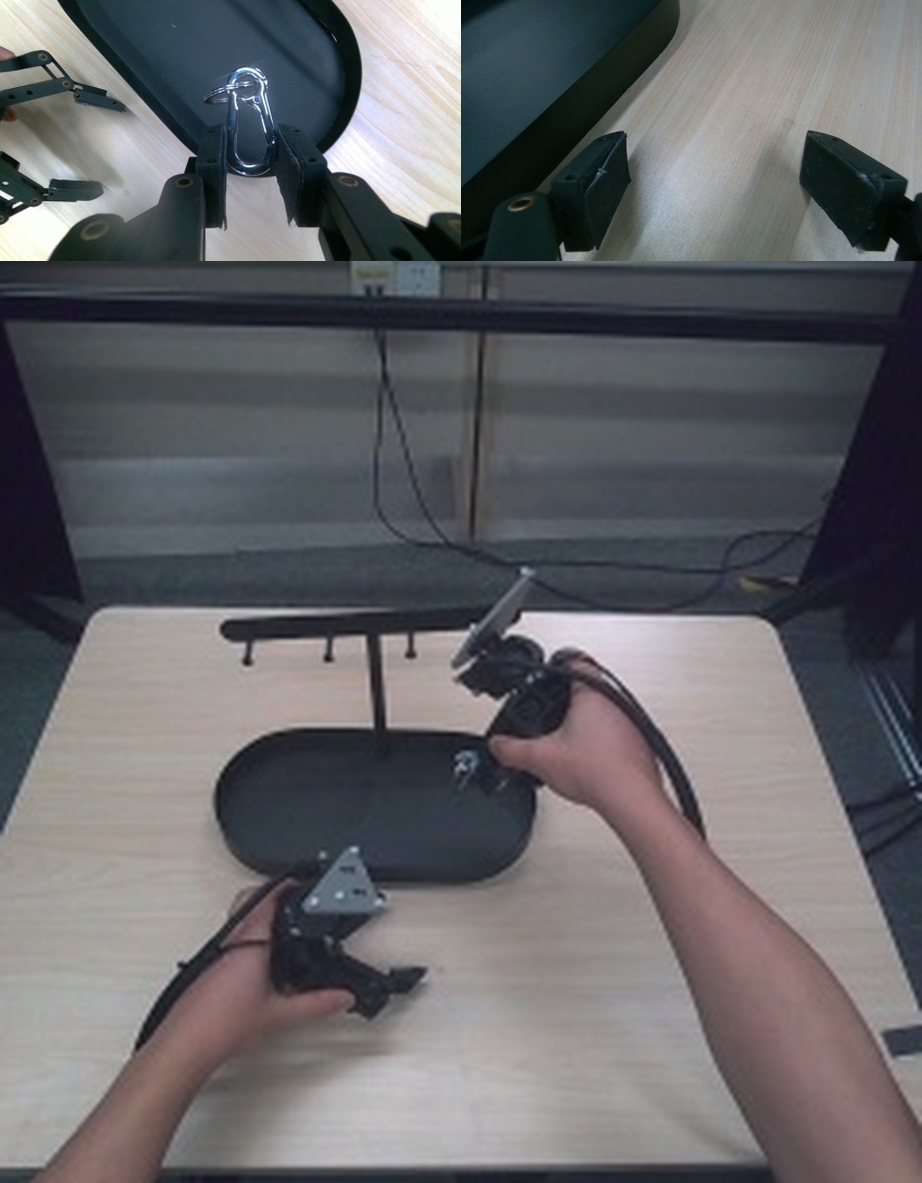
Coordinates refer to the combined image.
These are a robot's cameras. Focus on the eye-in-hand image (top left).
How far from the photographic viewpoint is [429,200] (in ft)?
0.655

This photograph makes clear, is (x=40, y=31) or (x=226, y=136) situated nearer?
(x=226, y=136)

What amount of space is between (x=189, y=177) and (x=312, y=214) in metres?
0.043

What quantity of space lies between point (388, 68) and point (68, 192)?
0.287 metres

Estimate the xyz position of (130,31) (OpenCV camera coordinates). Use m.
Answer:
(-0.091, -0.091, 0.216)

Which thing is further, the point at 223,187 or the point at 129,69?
the point at 129,69

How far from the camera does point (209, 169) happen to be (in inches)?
3.00

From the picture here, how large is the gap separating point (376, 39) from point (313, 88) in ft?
0.220

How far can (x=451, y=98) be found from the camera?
0.643 feet

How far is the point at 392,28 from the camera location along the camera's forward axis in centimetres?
19.8

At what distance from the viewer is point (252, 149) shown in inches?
8.31

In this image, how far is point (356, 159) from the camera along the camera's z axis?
20.4cm

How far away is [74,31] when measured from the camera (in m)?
0.223

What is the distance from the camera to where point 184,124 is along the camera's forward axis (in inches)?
8.46

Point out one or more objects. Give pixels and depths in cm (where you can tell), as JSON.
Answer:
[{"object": "black oval tray", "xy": [164, 56], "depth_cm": 21.4}, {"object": "carabiner", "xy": [248, 124], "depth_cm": 20.9}, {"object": "thin split ring", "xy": [225, 91]}]

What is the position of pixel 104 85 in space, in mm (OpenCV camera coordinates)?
(-118, -42, 222)

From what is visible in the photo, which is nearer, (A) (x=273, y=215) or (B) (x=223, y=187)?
(B) (x=223, y=187)

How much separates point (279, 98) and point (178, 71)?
0.309 ft
